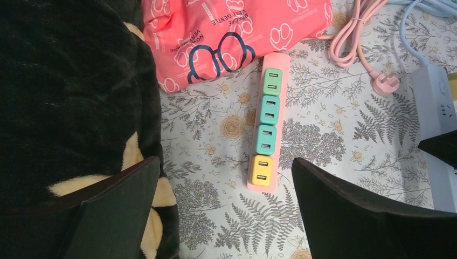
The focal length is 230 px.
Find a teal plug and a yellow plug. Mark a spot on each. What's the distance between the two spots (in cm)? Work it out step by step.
Teal plug: at (265, 141), depth ≈ 31.2 cm
Yellow plug: at (262, 165), depth ≈ 30.8 cm
Gap across the image ≈ 3.2 cm
Depth gap = 31.2 − 30.8 = 0.4 cm
Straight-line distance = √(gap across the image² + depth gap²) = √(3.2² + 0.4²) = 3.2 cm
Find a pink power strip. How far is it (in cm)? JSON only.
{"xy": [276, 60], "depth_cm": 38.5}
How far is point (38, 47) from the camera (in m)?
0.219
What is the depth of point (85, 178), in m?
0.213
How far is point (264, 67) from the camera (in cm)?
38.4
